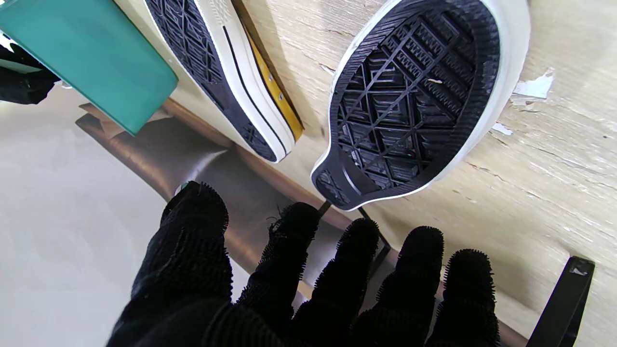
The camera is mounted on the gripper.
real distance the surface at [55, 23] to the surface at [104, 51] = 2.5 in
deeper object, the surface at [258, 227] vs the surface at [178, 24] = the surface at [258, 227]
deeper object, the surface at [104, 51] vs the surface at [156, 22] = the surface at [104, 51]
